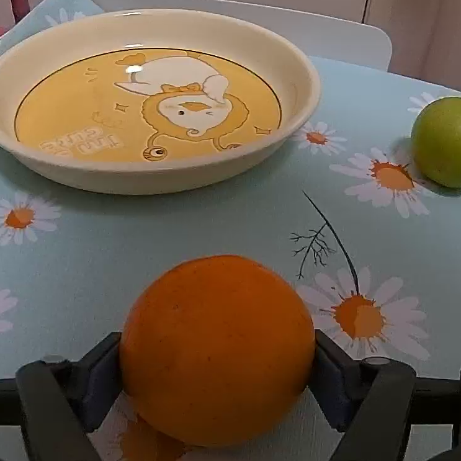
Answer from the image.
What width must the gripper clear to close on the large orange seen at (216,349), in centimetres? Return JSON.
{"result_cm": 5.4}
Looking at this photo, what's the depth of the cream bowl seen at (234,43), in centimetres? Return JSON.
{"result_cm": 31.5}
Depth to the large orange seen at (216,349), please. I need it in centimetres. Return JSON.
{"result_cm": 11.7}
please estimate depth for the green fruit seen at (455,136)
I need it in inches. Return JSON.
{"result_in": 8.7}
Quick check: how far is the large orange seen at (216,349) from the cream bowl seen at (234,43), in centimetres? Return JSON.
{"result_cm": 26.0}
